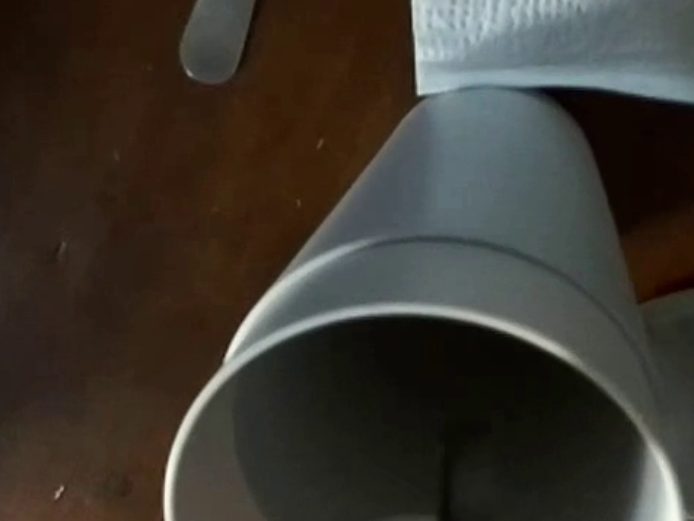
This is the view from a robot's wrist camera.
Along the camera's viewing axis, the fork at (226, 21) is 35.1 centimeters out.
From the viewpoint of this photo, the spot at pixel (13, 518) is 44.9 centimeters away.
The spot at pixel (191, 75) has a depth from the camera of 36.0 centimeters.
